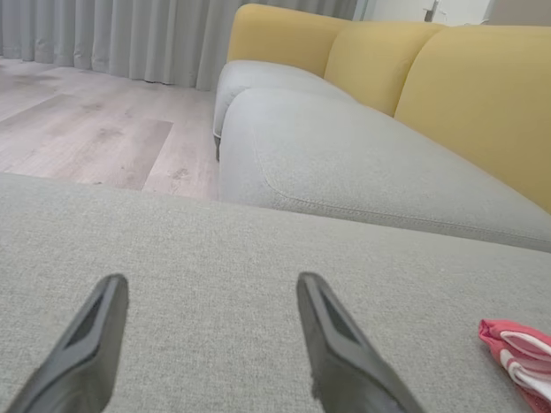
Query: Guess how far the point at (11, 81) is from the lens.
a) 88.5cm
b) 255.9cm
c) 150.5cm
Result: b)
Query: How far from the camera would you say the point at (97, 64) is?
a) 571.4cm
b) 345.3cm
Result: b)
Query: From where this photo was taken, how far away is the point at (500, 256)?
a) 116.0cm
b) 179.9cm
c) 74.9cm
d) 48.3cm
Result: d)
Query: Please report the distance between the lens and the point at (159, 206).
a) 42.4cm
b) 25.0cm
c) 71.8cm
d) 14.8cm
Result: a)
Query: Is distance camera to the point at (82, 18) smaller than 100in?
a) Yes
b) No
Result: b)
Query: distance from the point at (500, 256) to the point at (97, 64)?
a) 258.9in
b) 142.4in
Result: b)
